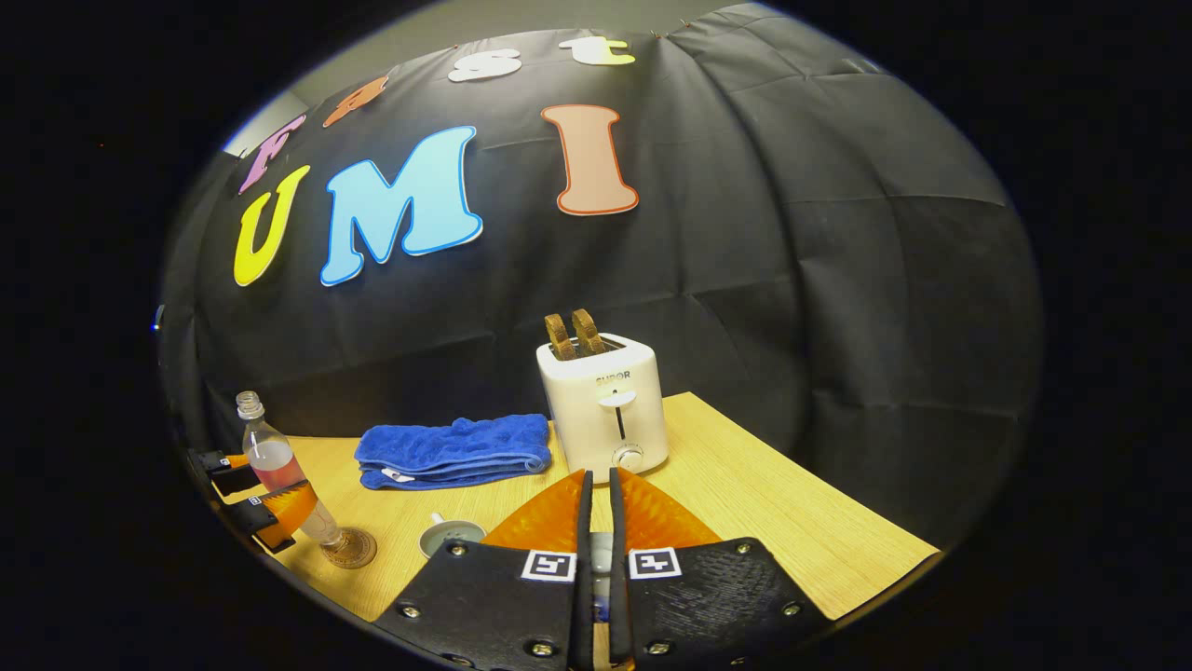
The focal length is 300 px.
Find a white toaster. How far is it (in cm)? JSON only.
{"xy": [602, 385], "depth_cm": 28.6}
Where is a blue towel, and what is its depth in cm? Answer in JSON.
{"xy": [469, 453], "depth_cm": 36.1}
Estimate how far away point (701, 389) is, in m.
0.566
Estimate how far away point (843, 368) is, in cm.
35.2
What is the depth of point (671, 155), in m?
0.497
